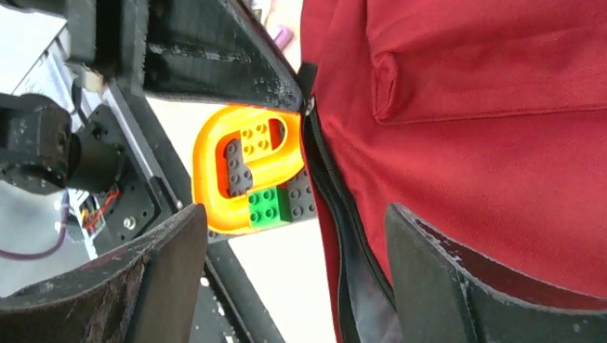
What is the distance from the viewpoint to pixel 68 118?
1.365 feet

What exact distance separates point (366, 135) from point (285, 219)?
0.463ft

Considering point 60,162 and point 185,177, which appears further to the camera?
point 185,177

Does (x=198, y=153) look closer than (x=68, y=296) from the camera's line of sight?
No

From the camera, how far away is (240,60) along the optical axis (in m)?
0.19

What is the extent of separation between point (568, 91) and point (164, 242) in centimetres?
21.2

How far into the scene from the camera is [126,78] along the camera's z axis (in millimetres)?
183

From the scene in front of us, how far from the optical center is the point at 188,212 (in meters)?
0.13

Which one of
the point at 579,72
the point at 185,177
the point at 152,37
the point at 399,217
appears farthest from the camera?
the point at 185,177

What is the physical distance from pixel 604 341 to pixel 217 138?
1.236ft

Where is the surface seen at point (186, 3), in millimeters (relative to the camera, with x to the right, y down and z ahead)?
(-53, -76, 179)

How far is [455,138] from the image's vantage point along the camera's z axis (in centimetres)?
22.3

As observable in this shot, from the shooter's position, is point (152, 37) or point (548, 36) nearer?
point (152, 37)

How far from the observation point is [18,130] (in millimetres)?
374

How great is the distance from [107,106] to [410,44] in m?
0.44

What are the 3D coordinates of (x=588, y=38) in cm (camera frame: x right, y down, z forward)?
(15.1, -7.0, 20.7)

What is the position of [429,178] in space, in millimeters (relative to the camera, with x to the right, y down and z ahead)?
(69, 3, 220)

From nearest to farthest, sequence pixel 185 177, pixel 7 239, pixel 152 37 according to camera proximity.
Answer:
pixel 152 37, pixel 185 177, pixel 7 239

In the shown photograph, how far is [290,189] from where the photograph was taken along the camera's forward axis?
0.36 m

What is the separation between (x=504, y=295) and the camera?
7.0 centimetres

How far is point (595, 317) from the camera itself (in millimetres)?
43

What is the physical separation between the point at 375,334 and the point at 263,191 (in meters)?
0.16

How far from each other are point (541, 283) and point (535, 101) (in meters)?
0.17
